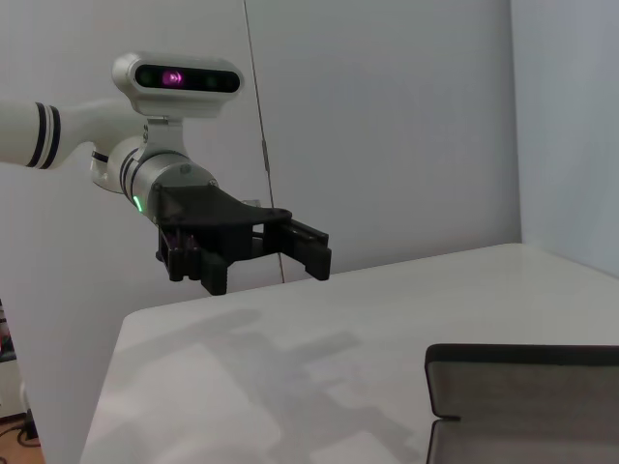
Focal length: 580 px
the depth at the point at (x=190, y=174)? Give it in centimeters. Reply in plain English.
The estimated depth of the point at (x=190, y=174) from the camera is 40.9 cm.
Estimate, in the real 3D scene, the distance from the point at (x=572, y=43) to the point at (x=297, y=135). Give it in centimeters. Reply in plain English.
As the crow flies, the point at (x=572, y=43) to the point at (x=297, y=135) is 38.5 cm.
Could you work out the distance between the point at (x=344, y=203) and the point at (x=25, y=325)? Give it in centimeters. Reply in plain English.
The actual distance between the point at (x=344, y=203) and the point at (x=25, y=325) is close to 49.1 cm.
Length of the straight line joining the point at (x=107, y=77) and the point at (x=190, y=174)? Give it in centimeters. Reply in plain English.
Measured in 3D, the distance from the point at (x=107, y=77) to the point at (x=190, y=174) is 44.4 cm.
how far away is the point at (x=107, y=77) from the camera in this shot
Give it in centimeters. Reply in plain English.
From where the picture was taken, the point at (x=107, y=77) is about 77.7 cm away.
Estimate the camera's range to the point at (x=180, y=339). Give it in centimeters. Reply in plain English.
The range from the camera to the point at (x=180, y=339) is 71.4 cm.
